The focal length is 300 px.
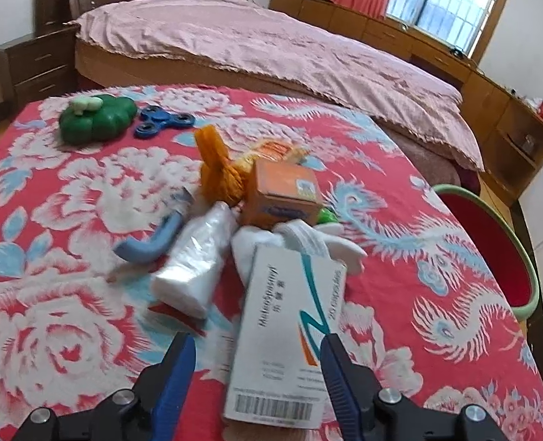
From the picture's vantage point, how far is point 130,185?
23.5 cm

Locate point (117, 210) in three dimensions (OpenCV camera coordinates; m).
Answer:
(-0.120, -0.011, 0.212)

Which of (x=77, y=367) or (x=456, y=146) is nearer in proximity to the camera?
(x=77, y=367)

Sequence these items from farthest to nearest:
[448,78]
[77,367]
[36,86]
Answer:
[448,78] → [36,86] → [77,367]

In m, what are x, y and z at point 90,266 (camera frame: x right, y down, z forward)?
(-0.121, 0.027, 0.172)

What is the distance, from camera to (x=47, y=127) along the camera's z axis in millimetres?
284

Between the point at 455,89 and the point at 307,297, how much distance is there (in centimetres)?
233.7

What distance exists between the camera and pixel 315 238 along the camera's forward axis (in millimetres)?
176

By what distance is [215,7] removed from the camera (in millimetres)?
1692

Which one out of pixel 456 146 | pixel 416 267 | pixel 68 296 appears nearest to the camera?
pixel 68 296

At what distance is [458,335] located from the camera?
19.8 centimetres

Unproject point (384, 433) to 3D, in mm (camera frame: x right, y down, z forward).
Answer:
(31, 54, 60)

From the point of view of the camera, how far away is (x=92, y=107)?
0.260m

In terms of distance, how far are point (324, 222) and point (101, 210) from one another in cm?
17.4

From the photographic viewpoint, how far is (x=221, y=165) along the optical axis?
213 mm

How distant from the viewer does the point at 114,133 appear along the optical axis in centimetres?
27.4

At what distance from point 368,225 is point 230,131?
7.29 inches

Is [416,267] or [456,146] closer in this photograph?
[416,267]

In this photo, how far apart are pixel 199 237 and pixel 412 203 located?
0.831ft

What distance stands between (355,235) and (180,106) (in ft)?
0.899

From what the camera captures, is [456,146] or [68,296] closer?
[68,296]

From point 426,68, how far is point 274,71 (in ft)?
7.949

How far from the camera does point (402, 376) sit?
16.4 centimetres
